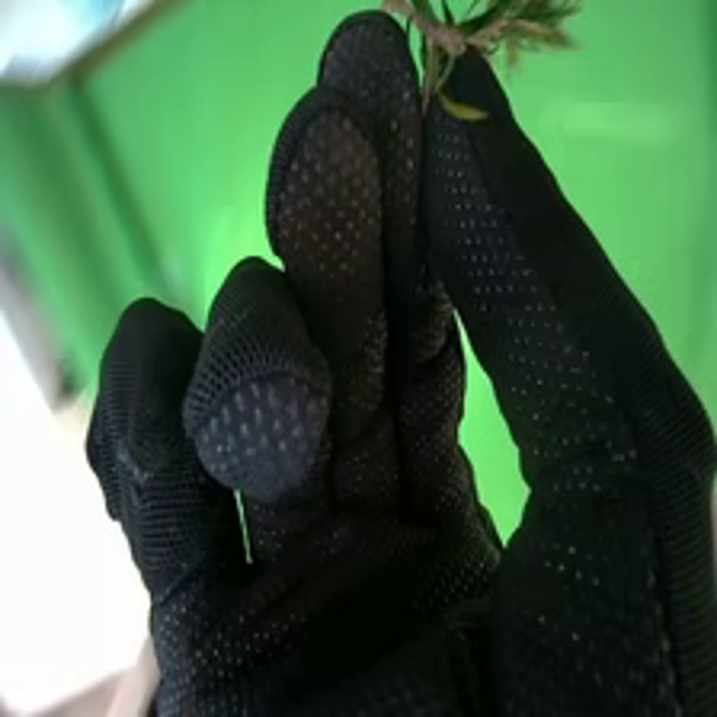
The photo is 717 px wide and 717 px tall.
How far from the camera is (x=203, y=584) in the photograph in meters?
0.083

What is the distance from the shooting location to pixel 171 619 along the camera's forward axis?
0.083m

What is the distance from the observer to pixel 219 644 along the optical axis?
0.255ft

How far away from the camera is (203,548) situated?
0.083 meters

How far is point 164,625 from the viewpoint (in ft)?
0.274

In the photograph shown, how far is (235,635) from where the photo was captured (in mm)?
78

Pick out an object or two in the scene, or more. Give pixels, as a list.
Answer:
- green sprig (507, 30)
